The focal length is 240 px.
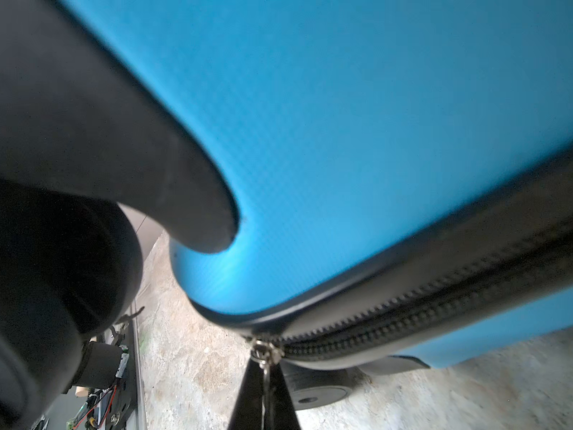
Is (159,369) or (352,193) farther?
(159,369)

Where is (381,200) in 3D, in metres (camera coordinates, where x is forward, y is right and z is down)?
(0.050, 0.018, -0.002)

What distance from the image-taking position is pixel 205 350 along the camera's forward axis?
28.2 cm

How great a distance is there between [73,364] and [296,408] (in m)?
0.14

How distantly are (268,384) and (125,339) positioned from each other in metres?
0.51

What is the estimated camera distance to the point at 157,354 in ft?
1.14

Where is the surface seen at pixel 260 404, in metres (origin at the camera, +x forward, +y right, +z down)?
(0.065, -0.008, 0.051)

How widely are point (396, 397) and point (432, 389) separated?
20 mm

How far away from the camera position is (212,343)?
280 millimetres

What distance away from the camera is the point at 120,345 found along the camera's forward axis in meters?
0.40

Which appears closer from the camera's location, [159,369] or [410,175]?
[410,175]

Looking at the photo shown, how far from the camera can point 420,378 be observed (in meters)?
0.15

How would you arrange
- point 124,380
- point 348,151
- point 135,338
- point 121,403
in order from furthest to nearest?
1. point 135,338
2. point 124,380
3. point 121,403
4. point 348,151

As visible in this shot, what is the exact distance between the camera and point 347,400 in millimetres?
163

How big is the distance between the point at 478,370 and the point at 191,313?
0.33 m

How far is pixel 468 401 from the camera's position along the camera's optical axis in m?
0.13

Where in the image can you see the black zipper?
(448, 312)

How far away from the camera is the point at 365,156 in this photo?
0.150ft
